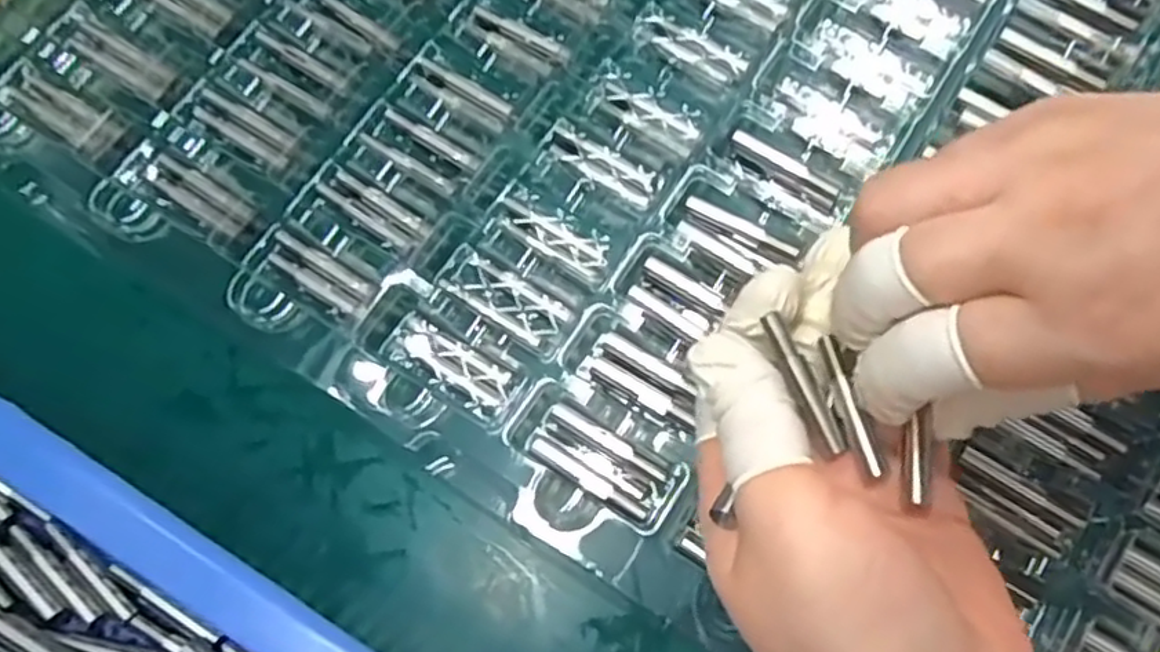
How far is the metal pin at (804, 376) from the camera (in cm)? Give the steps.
Edges: (767, 315), (838, 457)
Actual span ≈ 4.4 cm
Span in the image = √((838 − 767)² + (457 − 315)²) = 159 px
Focal length ≈ 810 px
Depth = focal length × actual span / span in the image = 810 × 4.4 / 159 = 22.4 cm
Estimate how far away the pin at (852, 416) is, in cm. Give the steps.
Edges: (820, 340), (878, 481)
Actual span ≈ 4.2 cm
Span in the image = √((878 − 820)² + (481 − 340)²) = 152 px
Depth = focal length × actual span / span in the image = 810 × 4.2 / 152 = 22.4 cm
